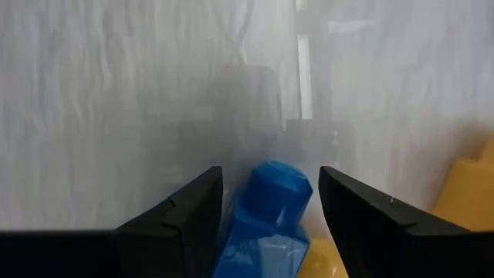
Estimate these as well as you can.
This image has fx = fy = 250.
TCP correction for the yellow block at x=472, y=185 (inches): 3.5 to the right, 0.1 down
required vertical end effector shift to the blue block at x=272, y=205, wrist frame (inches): 0.2 down
